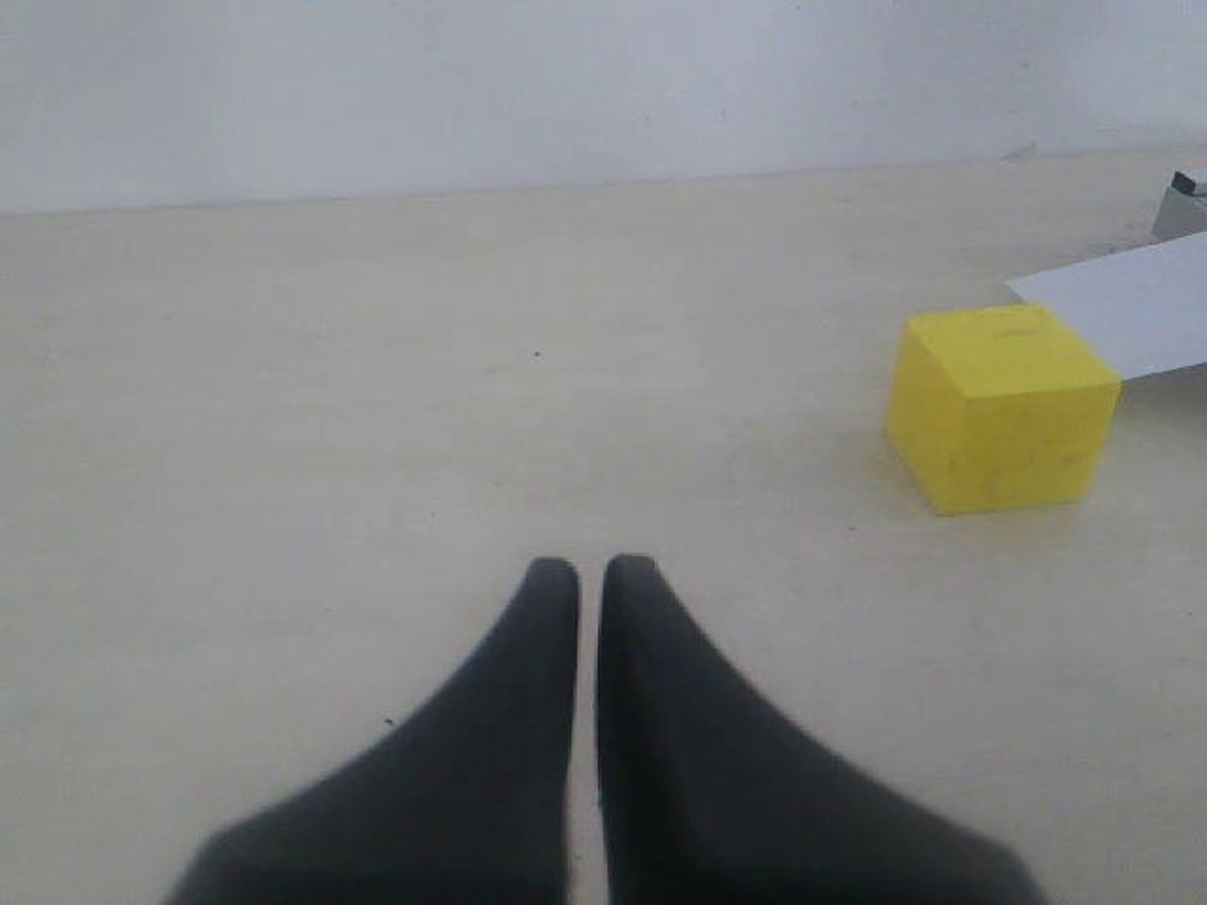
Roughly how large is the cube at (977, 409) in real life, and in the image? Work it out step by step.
Actual span ≈ 9.1 cm
Endpoints: (887, 418), (1116, 396)
Span in pixels = √((1116 − 887)² + (418 − 396)²) = 230 px
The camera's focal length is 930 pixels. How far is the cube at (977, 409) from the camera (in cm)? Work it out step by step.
Depth = focal length × actual span / span in pixels = 930 × 9.1 / 230 = 36.8 cm
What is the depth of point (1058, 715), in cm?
29.9
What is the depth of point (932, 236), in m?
0.581
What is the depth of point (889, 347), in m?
0.480
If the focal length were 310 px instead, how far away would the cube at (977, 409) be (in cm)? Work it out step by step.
Depth = focal length × actual span / span in pixels = 310 × 9.1 / 230 = 12.3 cm
